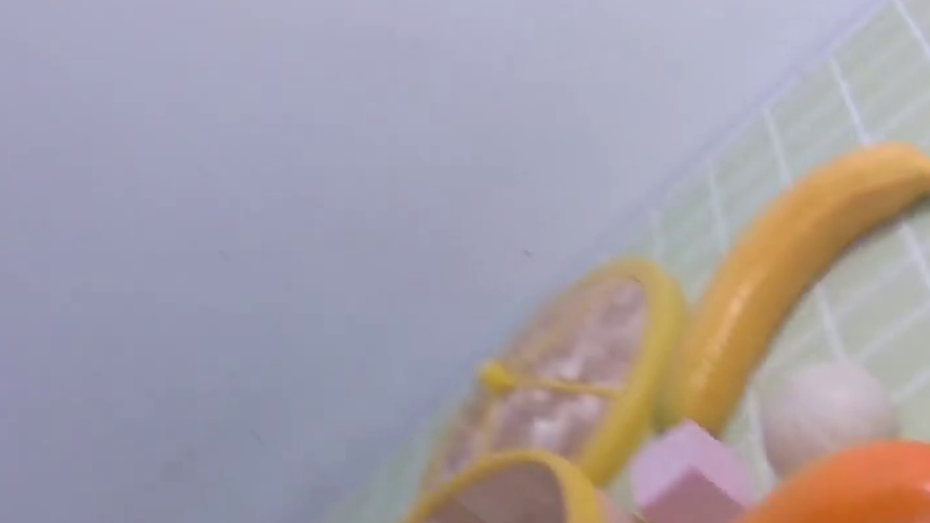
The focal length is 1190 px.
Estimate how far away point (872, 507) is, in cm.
35.2
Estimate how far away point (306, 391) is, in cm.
87.7
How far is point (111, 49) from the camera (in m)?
0.734
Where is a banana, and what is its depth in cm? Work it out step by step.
Position in the image: (885, 177)
Edge pixels: (663, 393), (924, 154)
Size in pixels = √((924 - 663)² + (393 - 154)²) = 354 px
Physical size ≈ 15.5 cm
Depth = focal length × physical size / size in pixels = 1190 × 15.5 / 354 = 52.1 cm
